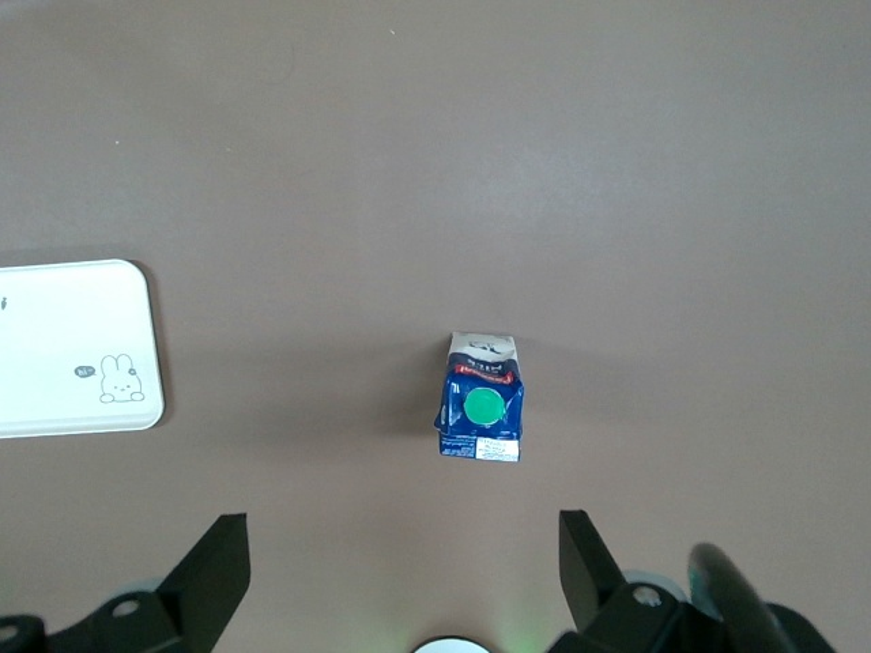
The milk closer than 0.5 m to the fingertips?
Yes
